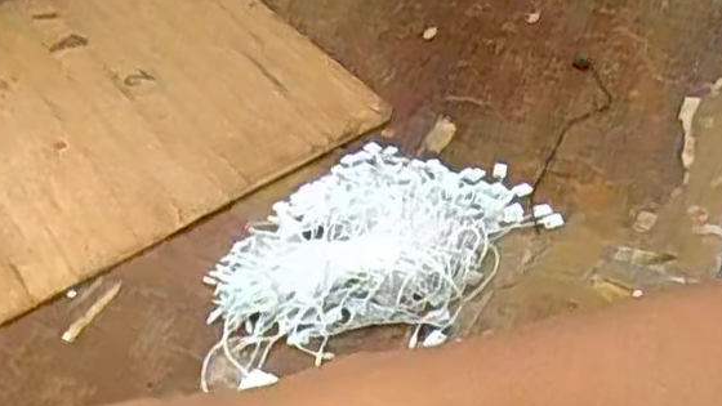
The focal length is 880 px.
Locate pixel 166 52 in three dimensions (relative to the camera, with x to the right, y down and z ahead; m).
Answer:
(-0.124, -0.097, 0.577)

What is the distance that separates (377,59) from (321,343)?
0.22m

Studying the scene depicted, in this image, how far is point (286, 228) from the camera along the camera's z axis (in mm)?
446

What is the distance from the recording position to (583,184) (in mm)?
458

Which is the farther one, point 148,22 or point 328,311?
point 148,22

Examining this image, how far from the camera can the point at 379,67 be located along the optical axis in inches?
21.59

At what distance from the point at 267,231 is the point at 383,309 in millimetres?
79

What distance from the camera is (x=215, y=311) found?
1.386 ft

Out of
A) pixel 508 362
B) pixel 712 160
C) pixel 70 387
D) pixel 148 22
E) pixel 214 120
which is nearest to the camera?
pixel 508 362

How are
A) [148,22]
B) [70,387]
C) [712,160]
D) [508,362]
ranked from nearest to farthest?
[508,362] → [70,387] → [712,160] → [148,22]

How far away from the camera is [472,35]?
563 millimetres

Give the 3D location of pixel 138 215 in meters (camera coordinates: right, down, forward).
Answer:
(-0.116, 0.007, 0.473)

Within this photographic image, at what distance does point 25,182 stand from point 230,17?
0.18 metres

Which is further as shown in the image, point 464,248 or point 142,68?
point 142,68

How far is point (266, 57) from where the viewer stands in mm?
566

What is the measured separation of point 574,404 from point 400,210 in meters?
0.16

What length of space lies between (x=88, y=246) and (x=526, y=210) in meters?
0.22

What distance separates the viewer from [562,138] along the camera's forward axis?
0.49 m

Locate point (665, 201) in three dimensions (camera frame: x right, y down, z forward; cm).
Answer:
(15.8, -0.1, 44.4)

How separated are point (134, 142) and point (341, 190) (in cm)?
13.2

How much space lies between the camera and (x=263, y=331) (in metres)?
0.41

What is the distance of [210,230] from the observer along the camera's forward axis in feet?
1.53
